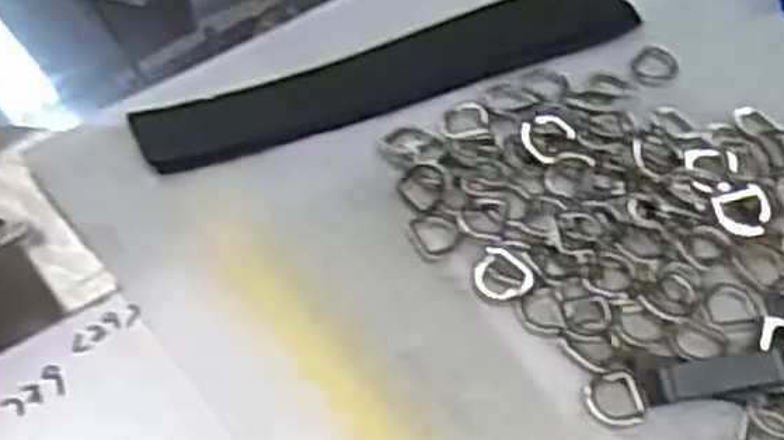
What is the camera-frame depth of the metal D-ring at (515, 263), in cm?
34.2
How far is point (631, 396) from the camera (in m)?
0.317
